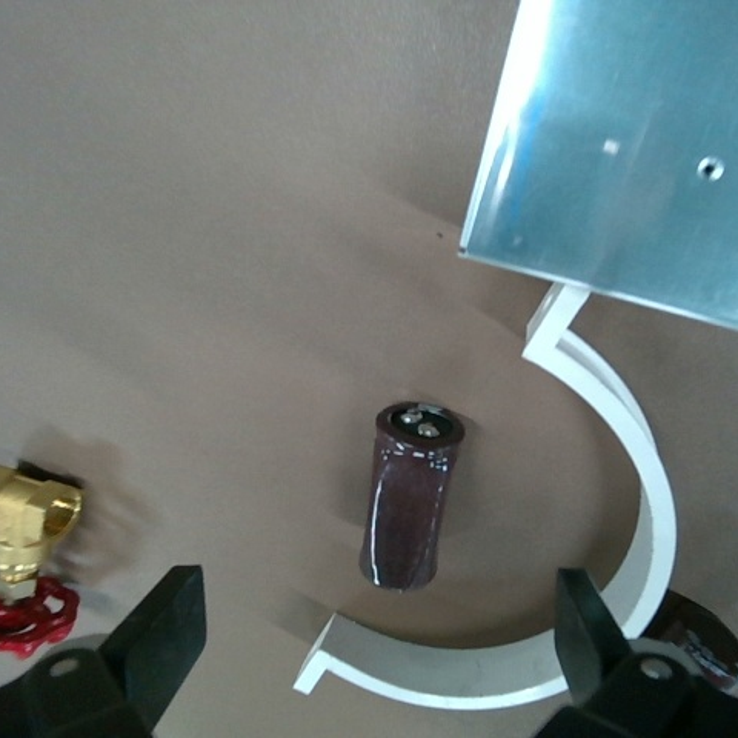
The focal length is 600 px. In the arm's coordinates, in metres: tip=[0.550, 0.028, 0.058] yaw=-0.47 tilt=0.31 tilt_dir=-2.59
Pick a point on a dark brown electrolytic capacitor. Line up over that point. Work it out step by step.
Dark brown electrolytic capacitor: at (412, 495)
Where the gripper would land: (405, 521)
Error right in the picture ≈ 0.003 m
Error up in the picture ≈ 0.010 m
Picture right, in the arm's axes = (cos(yaw), sin(yaw)) = (cos(-0.47), sin(-0.47)) = (0.892, -0.453)
Picture up, in the arm's axes = (-sin(yaw), cos(yaw)) = (0.453, 0.892)
Move = error right × picture right + error up × picture up = 0.003 × (0.892, -0.453) + 0.010 × (0.453, 0.892) = (0.007, 0.008) m
New position = tip + move = (0.550, 0.028) + (0.007, 0.008) = (0.557, 0.036) m
Length of the move = √(0.007² + 0.008²) = 0.011 m
Lined up to begin with (within 0.02 m)? 0.011 < 0.02, so yes
